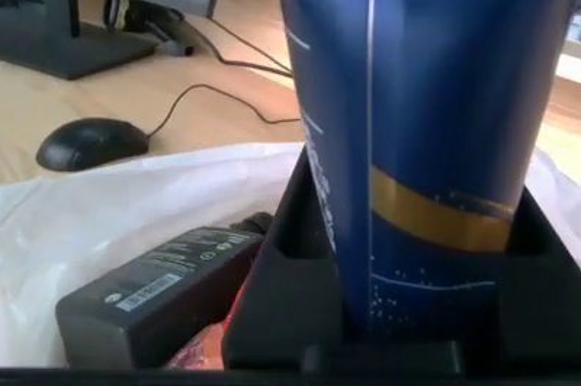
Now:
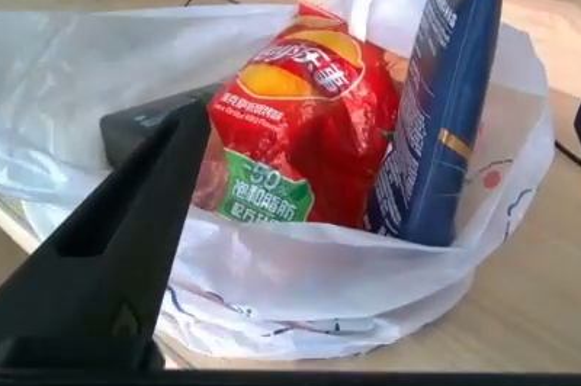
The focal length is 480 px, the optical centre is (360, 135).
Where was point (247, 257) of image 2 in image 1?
out of view
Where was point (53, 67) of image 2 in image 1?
[2, 243]
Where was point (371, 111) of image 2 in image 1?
hidden
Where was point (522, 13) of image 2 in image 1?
[550, 134]
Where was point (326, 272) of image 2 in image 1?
out of view
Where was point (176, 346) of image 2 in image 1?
out of view
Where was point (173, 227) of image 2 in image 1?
on the gripper
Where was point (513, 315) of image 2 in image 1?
out of view
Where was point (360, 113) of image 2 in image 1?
hidden
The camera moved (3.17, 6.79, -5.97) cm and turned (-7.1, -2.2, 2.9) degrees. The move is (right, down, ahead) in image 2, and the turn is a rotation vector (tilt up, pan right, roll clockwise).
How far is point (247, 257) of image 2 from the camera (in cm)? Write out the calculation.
In image 1: out of view, so can't triangulate
Depth ≈ 18.4 cm
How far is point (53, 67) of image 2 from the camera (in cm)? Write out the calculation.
In image 1: (2, 243)
Lens distortion: small
With the camera's turn undone = (2, 243) rotated by (7.1, 2.2, -2.9) degrees = (41, 196)
Disparity in y = 196 − 67 = 129 px
Pixels from centre = 196 − 135 = 61 px
Depth = (focal length × move down − pixels from centre × move ahead) ÷ disparity = (480 × 6.79 − 61 × (-5.97)) ÷ 129 = (3259.2 − (-364.17)) ÷ 129 = 3623.37 ÷ 129 = 28.1 cm
